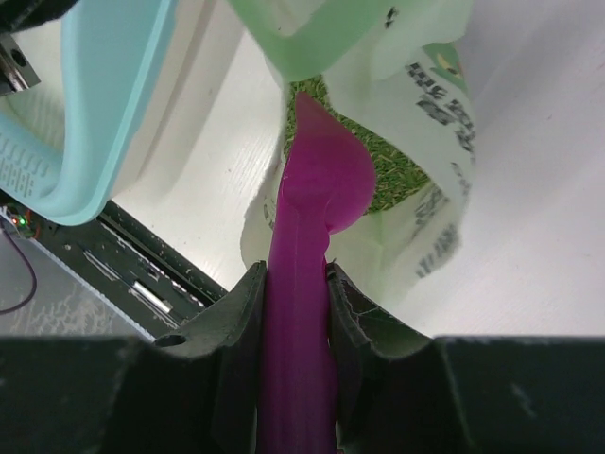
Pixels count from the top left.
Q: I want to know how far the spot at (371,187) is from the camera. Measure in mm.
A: 180
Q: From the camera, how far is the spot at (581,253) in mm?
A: 364
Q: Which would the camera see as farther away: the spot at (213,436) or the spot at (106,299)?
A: spot at (106,299)
